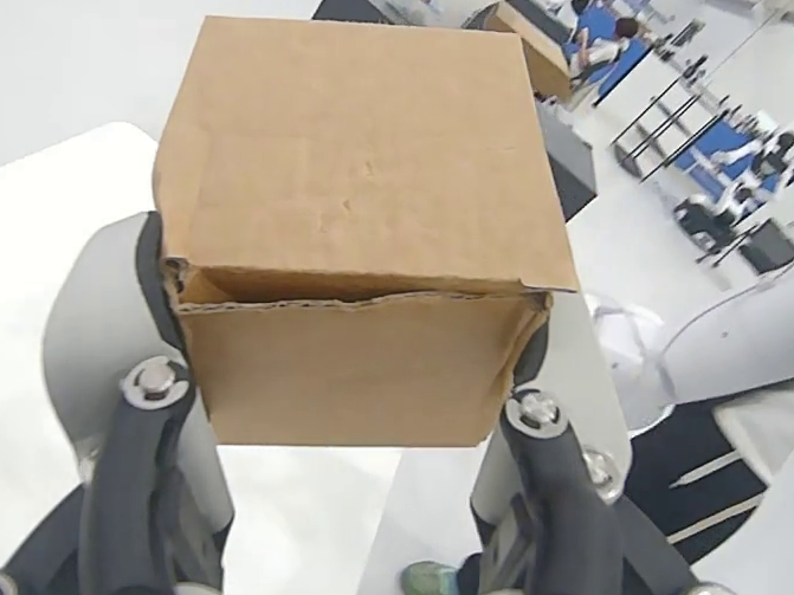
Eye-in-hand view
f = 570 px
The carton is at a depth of 10.5 centimeters.
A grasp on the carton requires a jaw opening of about 7.3 centimeters.
